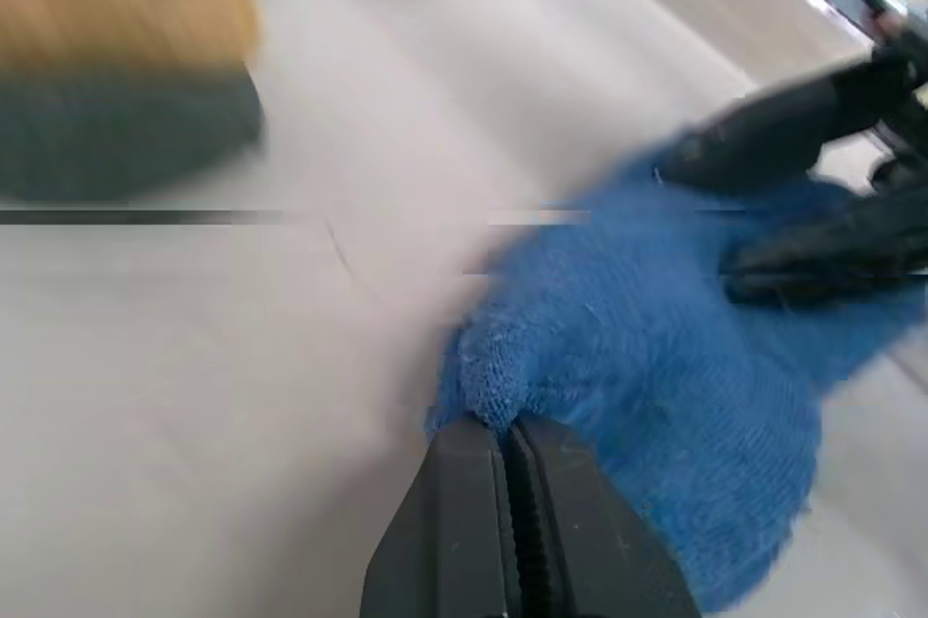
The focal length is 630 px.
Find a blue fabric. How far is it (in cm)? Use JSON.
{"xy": [606, 331], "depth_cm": 11.7}
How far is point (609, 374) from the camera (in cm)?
11.2
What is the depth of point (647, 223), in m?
0.159
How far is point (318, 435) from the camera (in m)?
0.103
